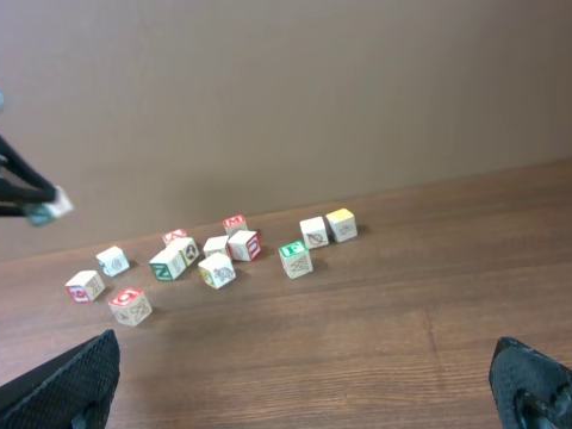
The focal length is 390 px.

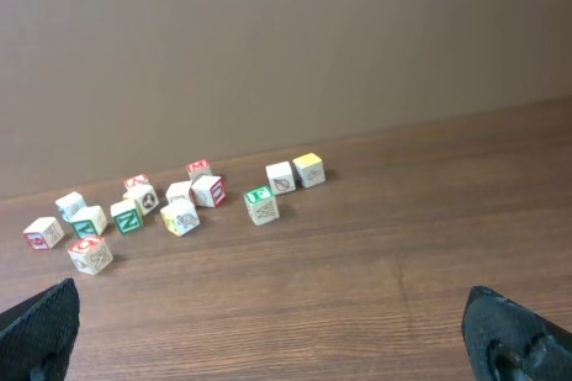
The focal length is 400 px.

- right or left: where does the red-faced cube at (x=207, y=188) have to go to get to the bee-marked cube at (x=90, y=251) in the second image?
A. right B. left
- B.
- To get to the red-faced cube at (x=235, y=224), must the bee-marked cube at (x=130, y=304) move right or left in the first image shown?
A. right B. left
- A.
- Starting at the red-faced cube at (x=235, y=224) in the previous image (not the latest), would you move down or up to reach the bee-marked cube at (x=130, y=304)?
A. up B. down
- B.
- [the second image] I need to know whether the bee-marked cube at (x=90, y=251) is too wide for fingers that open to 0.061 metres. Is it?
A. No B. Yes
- A.
